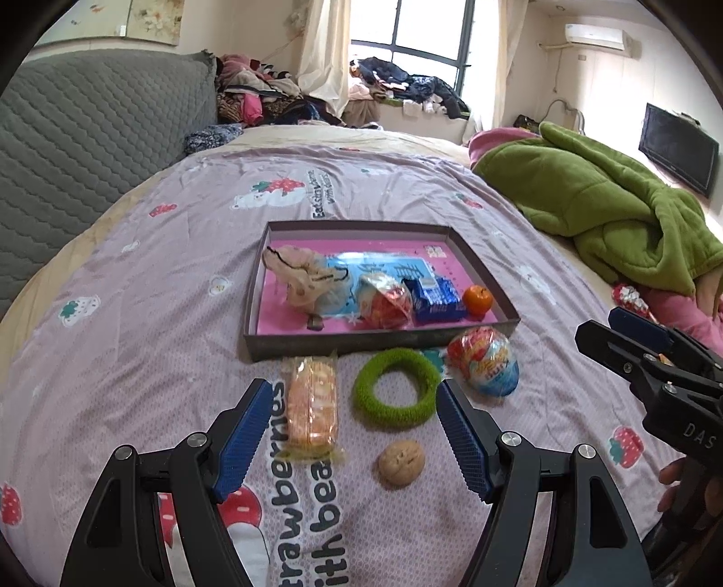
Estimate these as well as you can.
What's nearer the camera in this picture, the walnut or the orange wafer pack near (312,401)? -> the walnut
Give the 3D distance separating the big foil egg near (490,367) and the walnut near (401,463). -> 115 millimeters
To pick up the orange wafer pack near (312,401), how wide is it across? -> 40 millimeters
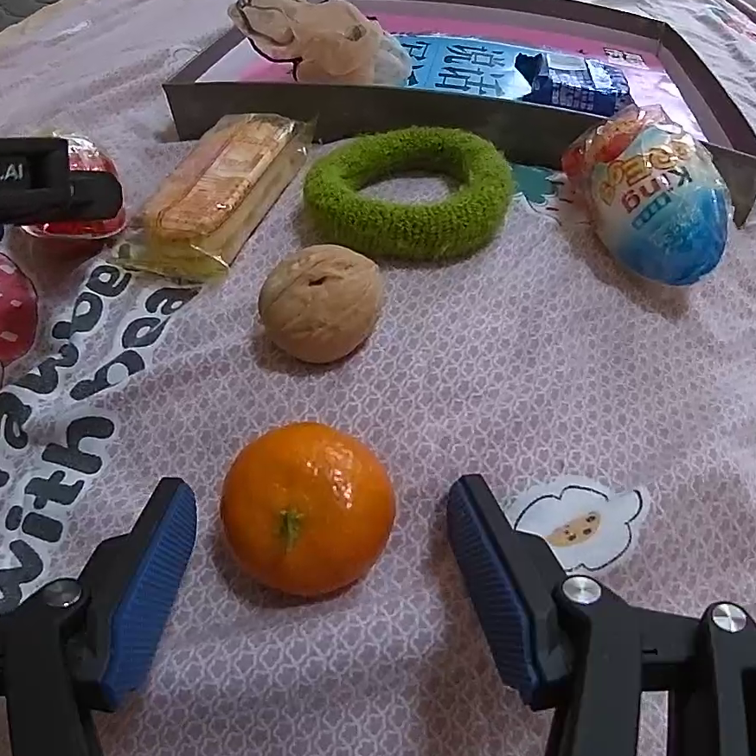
What's nearer the camera in this picture, the blue egg toy near (660,212) or the orange? -> the orange
Give the 3D distance separating the walnut near (321,303) and the blue packet near (573,83). -> 187 millimeters
To pick up the walnut, how wide is it across? -> 32 millimeters
